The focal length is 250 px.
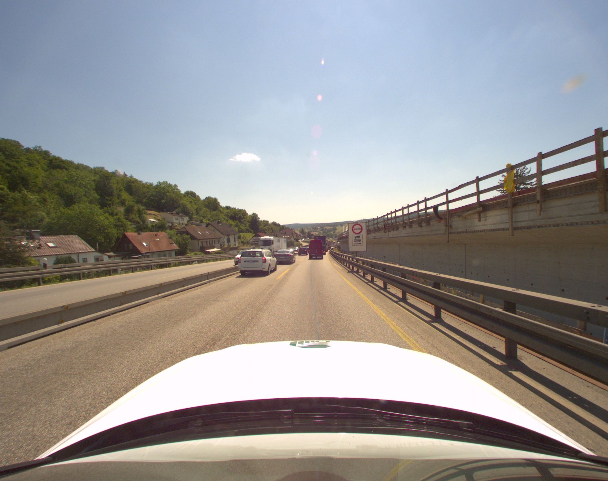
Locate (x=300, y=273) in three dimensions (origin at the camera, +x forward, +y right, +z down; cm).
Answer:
(1522, -23, 204)

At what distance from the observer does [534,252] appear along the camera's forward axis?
30.1ft

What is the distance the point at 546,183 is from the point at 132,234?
6703 cm

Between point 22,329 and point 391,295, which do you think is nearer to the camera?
point 22,329

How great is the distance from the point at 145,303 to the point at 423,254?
686 inches

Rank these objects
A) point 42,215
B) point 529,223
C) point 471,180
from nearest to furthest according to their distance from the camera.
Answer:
point 529,223, point 471,180, point 42,215

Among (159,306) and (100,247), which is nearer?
(159,306)

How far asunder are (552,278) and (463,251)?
4933mm

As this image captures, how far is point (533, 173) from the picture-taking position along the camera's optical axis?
25.8ft

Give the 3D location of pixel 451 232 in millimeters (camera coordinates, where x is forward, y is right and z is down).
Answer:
(12748, 7606, -387)

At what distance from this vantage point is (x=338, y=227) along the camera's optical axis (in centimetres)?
1714

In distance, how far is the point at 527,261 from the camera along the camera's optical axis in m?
9.47

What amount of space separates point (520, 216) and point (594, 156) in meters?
2.75

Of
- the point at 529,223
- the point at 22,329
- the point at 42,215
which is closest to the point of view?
the point at 22,329

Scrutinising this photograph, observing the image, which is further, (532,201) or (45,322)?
(532,201)

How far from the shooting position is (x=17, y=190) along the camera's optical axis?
65.2 m

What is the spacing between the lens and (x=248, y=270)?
1337 centimetres

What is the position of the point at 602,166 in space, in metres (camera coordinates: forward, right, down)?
(6.00, 7.26, -1.77)

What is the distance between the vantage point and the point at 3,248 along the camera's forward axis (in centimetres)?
2779

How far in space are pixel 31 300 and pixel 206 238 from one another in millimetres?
68475

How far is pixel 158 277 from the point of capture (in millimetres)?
14283

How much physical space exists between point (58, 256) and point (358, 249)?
161 feet

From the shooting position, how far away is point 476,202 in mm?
10554
